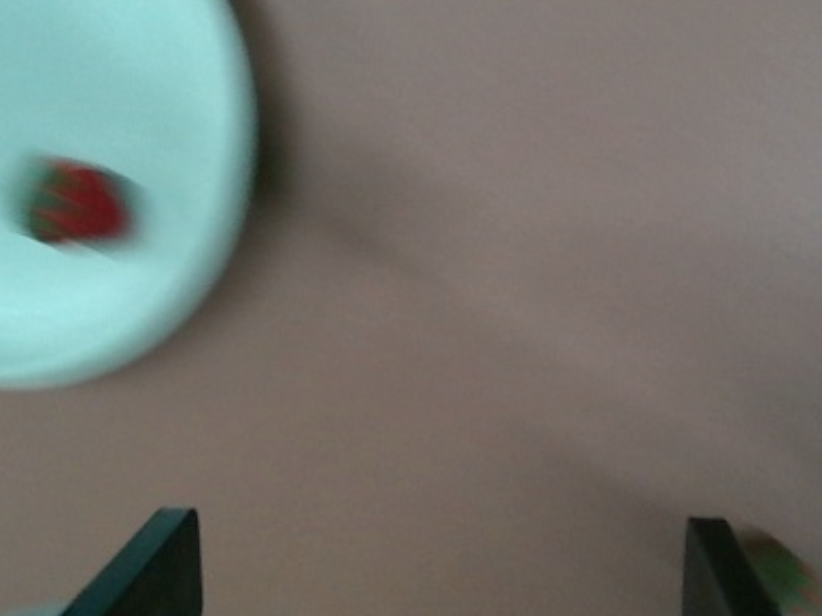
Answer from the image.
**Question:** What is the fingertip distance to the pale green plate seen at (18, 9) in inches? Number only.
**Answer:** 9.7

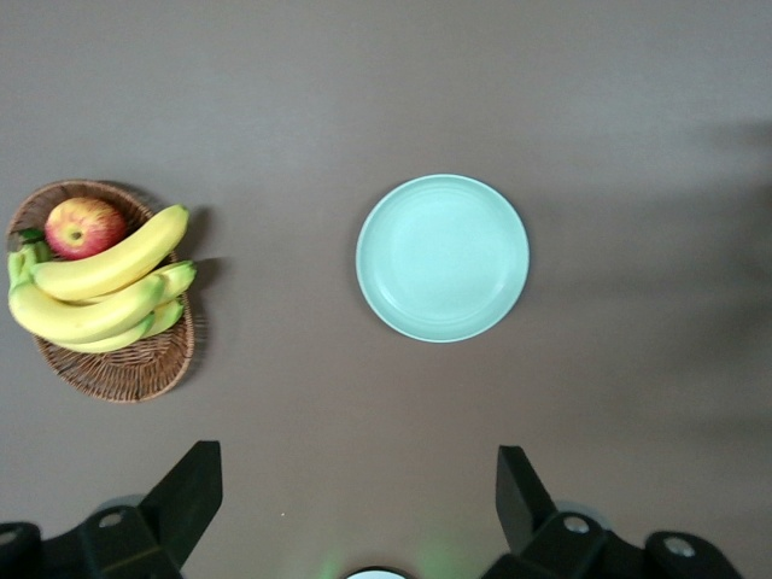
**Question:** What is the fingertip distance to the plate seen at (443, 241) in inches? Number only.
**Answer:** 16.5

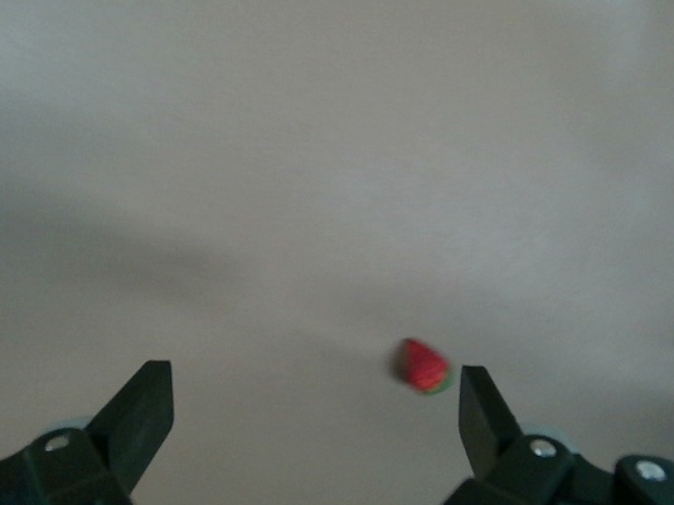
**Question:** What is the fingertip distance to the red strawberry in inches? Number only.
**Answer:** 7.2

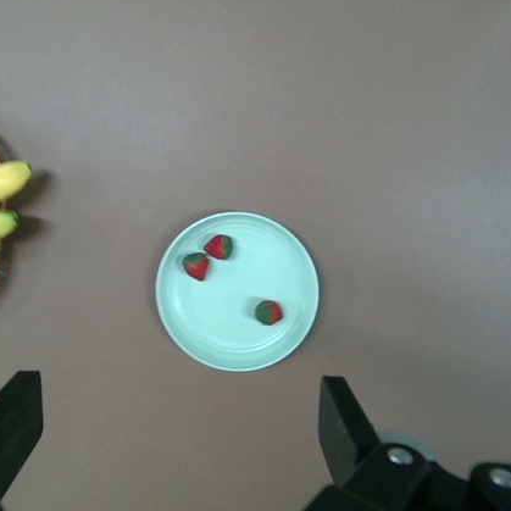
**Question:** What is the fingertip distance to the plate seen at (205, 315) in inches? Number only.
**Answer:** 17.5

